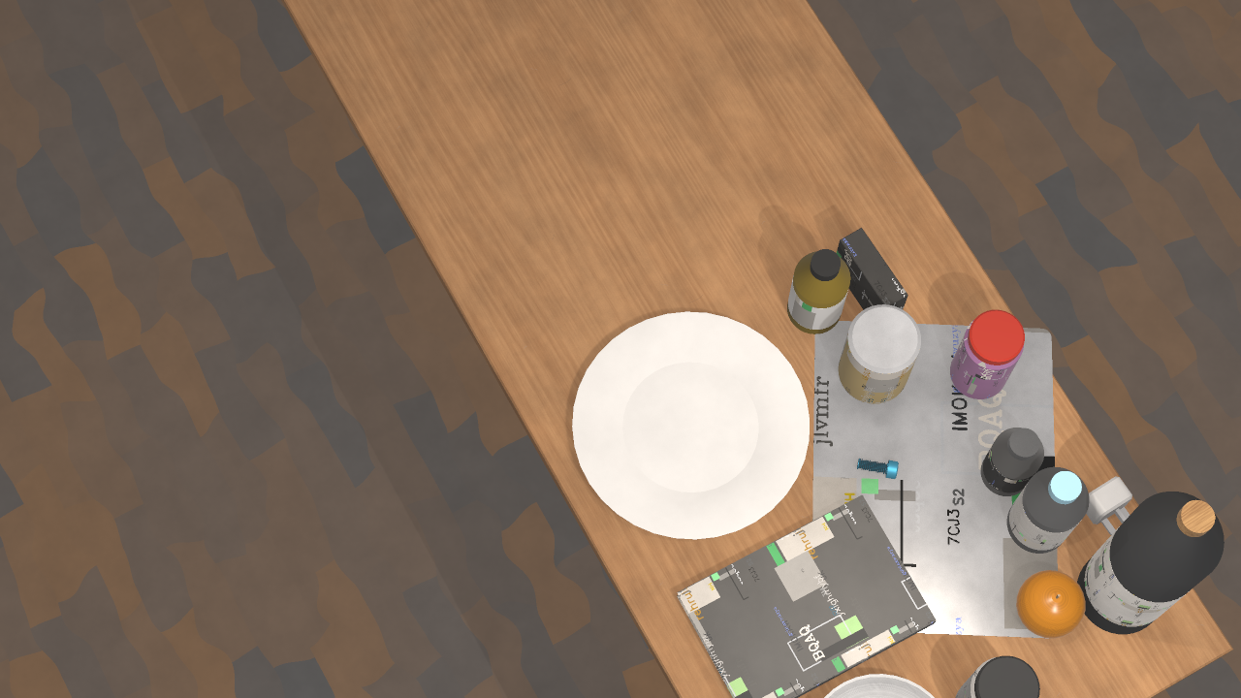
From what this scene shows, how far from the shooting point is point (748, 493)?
7.153 feet

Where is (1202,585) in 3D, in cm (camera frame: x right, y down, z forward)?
(79.8, 32.4, 290.0)

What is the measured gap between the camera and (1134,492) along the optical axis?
2942 mm

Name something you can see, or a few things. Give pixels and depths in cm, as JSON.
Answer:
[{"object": "plate", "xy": [690, 425], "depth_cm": 221.2}]

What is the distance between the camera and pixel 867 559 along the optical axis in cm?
215.1

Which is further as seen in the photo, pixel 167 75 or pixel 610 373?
pixel 167 75

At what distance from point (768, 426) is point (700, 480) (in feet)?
0.302

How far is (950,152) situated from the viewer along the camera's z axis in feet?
10.199

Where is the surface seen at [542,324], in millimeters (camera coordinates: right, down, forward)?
(-83, -26, 2252)

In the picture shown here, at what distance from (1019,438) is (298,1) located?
940mm

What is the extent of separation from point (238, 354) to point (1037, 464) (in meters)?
1.317

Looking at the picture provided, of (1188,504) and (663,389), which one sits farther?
(663,389)

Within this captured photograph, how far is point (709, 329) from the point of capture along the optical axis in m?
2.236

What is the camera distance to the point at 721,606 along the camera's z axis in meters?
2.136

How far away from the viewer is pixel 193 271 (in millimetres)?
3050

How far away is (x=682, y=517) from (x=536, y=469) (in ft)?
2.633

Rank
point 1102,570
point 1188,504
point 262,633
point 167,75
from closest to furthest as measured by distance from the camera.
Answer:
1. point 1188,504
2. point 1102,570
3. point 262,633
4. point 167,75

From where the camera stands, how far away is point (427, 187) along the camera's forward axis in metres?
2.303
